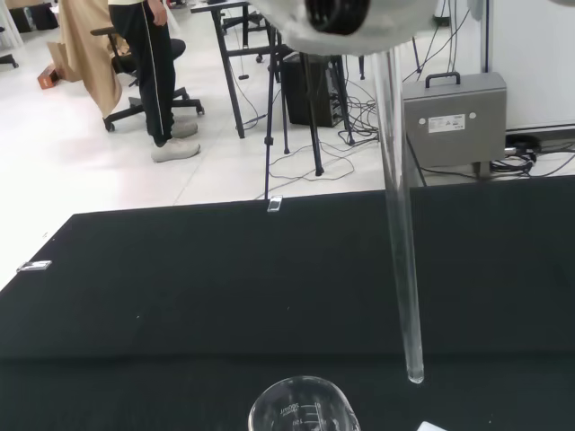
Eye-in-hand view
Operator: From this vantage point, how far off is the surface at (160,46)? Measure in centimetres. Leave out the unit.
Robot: 262.4
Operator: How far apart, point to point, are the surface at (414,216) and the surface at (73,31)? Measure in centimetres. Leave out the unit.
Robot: 307.9
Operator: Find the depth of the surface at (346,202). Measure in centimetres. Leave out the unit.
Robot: 79.4
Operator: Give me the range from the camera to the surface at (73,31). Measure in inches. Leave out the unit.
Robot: 127.3
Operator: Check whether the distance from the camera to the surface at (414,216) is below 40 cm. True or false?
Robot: false
